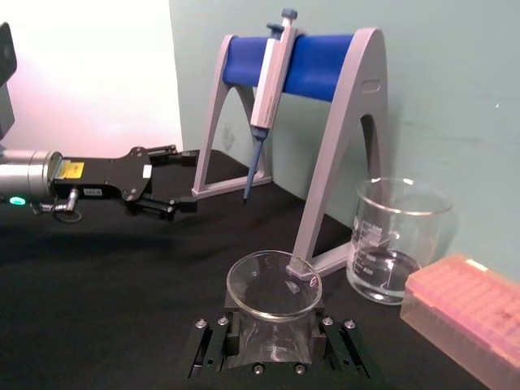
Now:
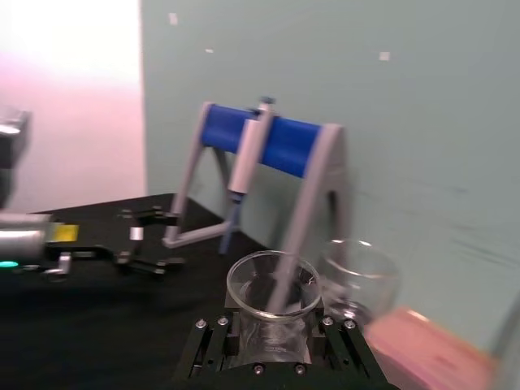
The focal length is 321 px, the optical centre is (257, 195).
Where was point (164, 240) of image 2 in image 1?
[193, 190]
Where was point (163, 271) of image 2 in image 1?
[173, 209]
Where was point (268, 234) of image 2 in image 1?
[301, 182]
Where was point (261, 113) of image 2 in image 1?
[281, 30]
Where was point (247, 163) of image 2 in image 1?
[267, 92]
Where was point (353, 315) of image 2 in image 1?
[391, 266]
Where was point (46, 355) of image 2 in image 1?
[64, 295]
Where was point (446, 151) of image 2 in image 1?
out of view
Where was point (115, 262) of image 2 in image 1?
[124, 200]
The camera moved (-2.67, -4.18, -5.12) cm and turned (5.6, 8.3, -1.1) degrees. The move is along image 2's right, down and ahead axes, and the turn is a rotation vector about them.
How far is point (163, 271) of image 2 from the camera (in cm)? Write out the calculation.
Match in image 1: (173, 209)
Lens distortion: small
Corrected for the turn = (173, 209) rotated by (-5.6, -8.3, 1.1) degrees = (119, 240)
Parallax in x = 119 - 163 = -44 px
Pixels from centre = 119 - 257 = -138 px
Depth = (focal length · move right - pixels from centre · move ahead) / parallax = (321 · (-2.67) - (-138) · (-5.12)) / (-44) = (-857.07 - 706.56) / (-44) = -1563.63 / (-44) = 35.5 cm
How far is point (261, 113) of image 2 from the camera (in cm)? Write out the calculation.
Match in image 1: (281, 30)
Lens distortion: small
Corrected for the turn = (281, 30) rotated by (-5.6, -8.3, 1.1) degrees = (237, 68)
Parallax in y = 68 - 113 = -45 px
Pixels from centre = 68 - 195 = -127 px
Depth = (focal length · move down - pixels from centre · move ahead) / parallax = (321 · (-4.18) - (-127) · (-5.12)) / (-45) = (-1341.78 - 650.24) / (-45) = -1992.02 / (-45) = 44.3 cm
